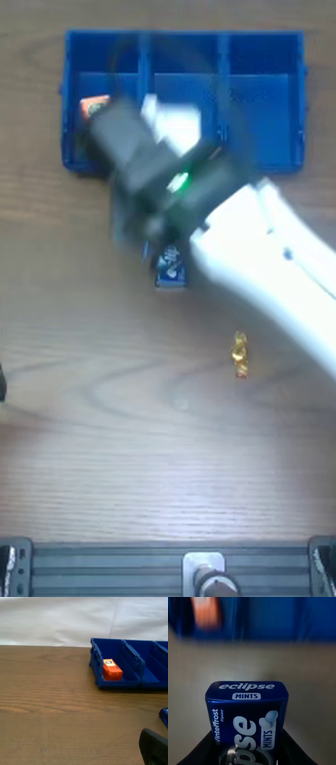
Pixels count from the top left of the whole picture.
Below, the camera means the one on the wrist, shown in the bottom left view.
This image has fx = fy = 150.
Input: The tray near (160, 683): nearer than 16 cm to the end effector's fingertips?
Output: No
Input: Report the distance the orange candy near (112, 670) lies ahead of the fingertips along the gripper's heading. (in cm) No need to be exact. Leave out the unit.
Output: 28
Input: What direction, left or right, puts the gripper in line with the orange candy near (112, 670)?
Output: right
